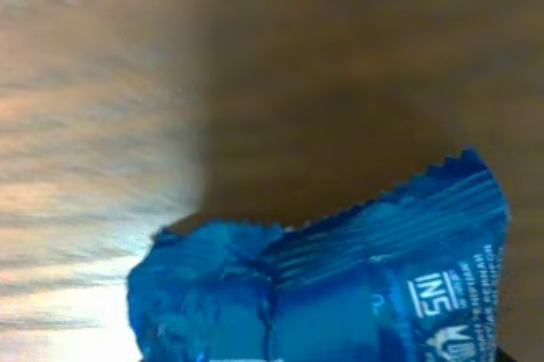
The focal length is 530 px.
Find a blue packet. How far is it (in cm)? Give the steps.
Location: (314, 326)
Edges: (131, 319), (495, 319)
Span in the image = 495 - 131 = 364 px
Physical span ≈ 5.1 cm
Depth = focal length * physical span / span in the image = 530 * 5.1 / 364 = 7.4 cm
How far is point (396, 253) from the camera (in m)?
0.071
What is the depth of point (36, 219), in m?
0.098
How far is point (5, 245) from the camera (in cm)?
10.0
